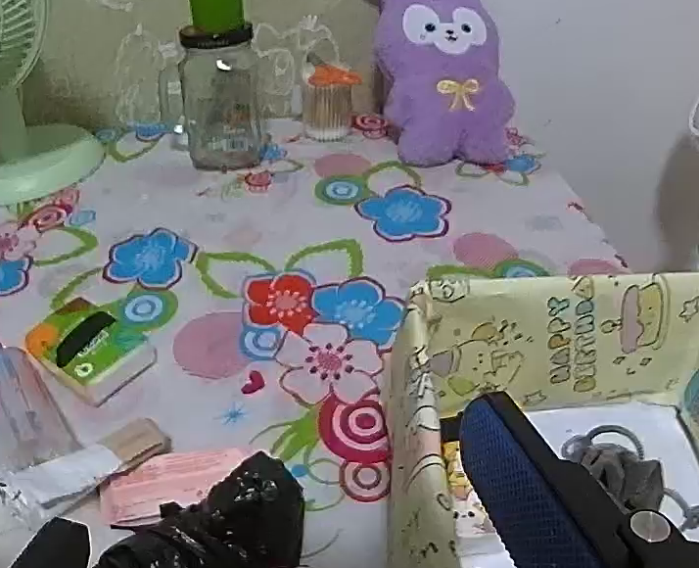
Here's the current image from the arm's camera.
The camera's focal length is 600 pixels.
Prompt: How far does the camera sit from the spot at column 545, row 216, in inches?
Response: 20.7 inches

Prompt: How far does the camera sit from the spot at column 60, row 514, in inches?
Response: 10.0 inches

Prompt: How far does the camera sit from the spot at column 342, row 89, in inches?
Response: 24.2 inches

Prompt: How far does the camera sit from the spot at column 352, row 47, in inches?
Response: 26.3 inches

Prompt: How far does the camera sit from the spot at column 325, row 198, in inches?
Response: 21.4 inches

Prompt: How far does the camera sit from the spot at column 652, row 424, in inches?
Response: 12.6 inches

